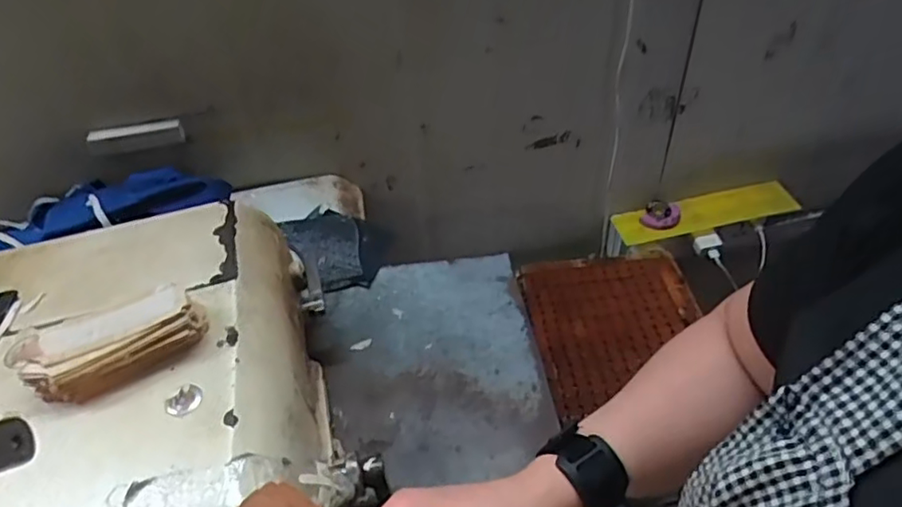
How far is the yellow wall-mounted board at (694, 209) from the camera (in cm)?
92.0
